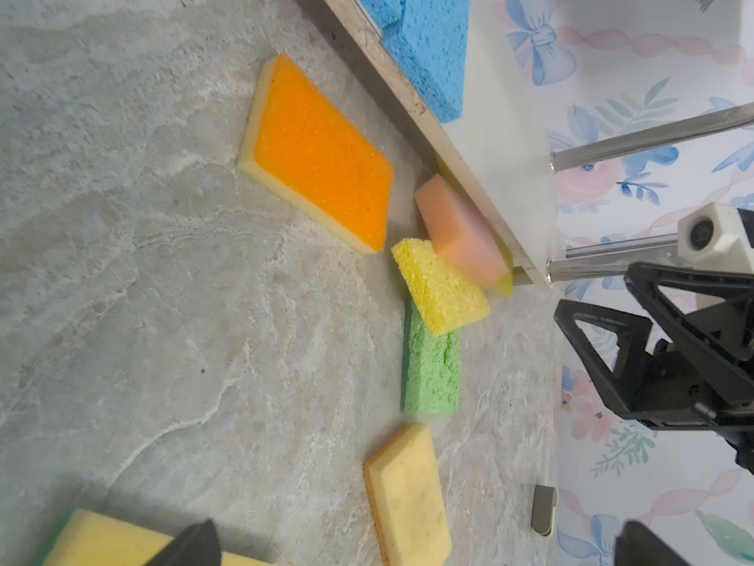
to line up with the gripper, the tan-yellow sponge at 452,301 should go in the frame to the left.
Going from the tan-yellow sponge at 452,301 to the pink sponge at 460,234 in camera left/right, up/down and forward/back terms: 8mm to the right, 55mm up and 11mm forward.
The move from the pink sponge at 460,234 to the blue sponge at 427,39 in camera left/right, up/down and forward/back is 31mm to the left, 101mm up and 94mm back.
